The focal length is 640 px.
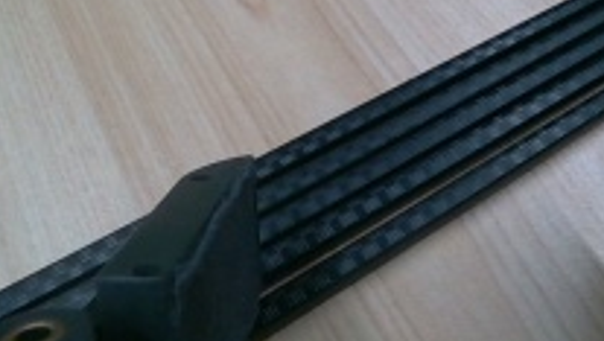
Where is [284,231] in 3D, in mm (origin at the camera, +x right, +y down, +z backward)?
(-3, 11, -116)

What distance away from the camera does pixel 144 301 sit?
6.6 cm

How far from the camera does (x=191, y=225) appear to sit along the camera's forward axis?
76 mm

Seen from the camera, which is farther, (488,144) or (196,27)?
(196,27)

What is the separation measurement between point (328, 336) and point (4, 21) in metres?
0.111

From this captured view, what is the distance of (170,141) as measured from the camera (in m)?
0.135

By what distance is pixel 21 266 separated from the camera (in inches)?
4.99

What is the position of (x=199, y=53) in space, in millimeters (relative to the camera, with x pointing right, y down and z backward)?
(-22, -26, -145)

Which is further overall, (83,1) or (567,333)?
(83,1)

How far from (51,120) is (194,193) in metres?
0.072

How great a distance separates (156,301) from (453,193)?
6.5cm

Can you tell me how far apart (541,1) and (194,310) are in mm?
106

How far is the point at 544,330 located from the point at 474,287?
14mm

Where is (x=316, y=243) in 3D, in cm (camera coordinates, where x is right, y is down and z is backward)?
(0.3, 1.3, -11.5)

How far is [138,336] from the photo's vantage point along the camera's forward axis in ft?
0.221

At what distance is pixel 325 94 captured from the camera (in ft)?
0.439

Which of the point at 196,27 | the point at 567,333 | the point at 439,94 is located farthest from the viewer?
the point at 196,27

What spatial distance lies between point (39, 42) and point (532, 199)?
0.116 metres

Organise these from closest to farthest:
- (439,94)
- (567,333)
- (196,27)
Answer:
(567,333), (439,94), (196,27)

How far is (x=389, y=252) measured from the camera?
0.113m

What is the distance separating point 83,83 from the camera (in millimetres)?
147

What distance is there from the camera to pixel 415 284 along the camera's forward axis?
11.1 cm

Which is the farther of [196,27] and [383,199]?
[196,27]
